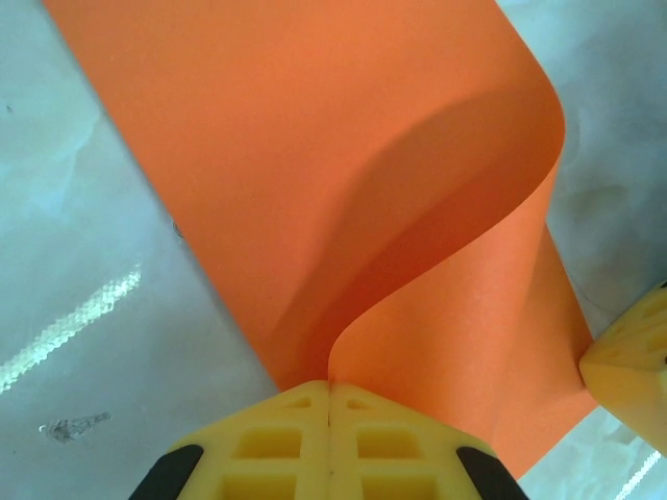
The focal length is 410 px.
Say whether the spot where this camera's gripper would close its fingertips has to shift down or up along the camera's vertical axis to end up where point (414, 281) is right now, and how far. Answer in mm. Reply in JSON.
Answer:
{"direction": "up", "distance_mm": 27}

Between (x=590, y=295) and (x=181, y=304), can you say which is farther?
(x=590, y=295)

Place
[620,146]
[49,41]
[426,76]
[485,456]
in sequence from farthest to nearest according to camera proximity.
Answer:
[620,146] → [426,76] → [49,41] → [485,456]

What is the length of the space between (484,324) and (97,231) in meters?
0.095

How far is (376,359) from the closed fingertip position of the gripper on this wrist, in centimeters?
1.6

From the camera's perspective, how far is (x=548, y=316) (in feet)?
0.410

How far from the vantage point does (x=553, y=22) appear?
0.397 feet

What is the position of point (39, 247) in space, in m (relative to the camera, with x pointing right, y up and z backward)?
(-0.062, 0.001, -0.087)

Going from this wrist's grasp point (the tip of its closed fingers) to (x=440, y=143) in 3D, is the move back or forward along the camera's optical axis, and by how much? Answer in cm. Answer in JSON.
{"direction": "forward", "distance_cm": 1.7}

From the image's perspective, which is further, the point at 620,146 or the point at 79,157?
the point at 620,146

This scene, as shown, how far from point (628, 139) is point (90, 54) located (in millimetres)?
156

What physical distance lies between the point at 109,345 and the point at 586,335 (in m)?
0.137

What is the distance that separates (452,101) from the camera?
111mm

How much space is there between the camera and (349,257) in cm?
10.6

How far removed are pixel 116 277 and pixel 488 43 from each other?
0.114 meters

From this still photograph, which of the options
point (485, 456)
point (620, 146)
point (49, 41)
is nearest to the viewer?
point (485, 456)

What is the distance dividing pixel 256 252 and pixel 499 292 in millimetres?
63

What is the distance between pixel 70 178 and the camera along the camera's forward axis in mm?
88

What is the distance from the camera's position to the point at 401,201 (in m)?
0.109

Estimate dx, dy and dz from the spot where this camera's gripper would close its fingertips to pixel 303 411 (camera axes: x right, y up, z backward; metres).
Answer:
(-0.005, 0.005, 0.019)

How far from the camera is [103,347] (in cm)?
9.2

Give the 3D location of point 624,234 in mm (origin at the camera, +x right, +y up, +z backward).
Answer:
(99, 6, -135)

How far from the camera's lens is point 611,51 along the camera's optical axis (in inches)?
5.04

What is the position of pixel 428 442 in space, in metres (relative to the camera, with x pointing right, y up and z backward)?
(0.016, -0.030, -0.065)

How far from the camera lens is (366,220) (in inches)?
4.20

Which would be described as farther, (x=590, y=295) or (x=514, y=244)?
(x=590, y=295)

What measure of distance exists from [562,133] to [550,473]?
10.9 centimetres
